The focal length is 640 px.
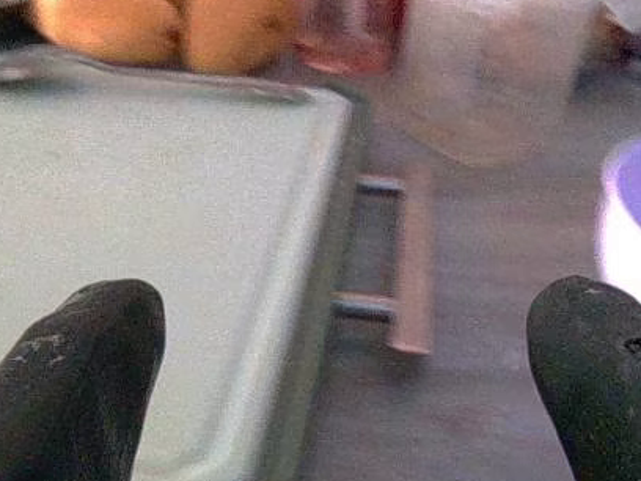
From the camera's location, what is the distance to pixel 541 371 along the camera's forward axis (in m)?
0.095

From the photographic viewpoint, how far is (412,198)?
0.267 m

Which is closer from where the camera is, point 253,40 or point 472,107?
point 472,107

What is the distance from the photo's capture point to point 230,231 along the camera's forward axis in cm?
22.6

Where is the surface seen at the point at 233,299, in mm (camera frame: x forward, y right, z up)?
(194, -27, -18)

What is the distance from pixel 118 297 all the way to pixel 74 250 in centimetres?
13.5

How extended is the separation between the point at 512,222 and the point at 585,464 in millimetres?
210

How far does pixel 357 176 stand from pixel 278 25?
0.611 feet

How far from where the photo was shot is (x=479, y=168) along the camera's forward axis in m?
0.322

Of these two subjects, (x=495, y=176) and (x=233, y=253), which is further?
(x=495, y=176)

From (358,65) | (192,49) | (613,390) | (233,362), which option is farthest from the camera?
(358,65)

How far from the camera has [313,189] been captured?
0.842ft

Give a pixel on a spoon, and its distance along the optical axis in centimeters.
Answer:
[18,66], 33.6 centimeters

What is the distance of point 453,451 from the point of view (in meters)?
0.173

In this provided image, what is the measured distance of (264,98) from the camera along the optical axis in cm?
33.3

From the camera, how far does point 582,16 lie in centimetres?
31.2

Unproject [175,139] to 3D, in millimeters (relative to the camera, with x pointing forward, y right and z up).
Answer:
(288, -65, 45)

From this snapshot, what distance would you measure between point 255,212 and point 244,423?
0.101 metres
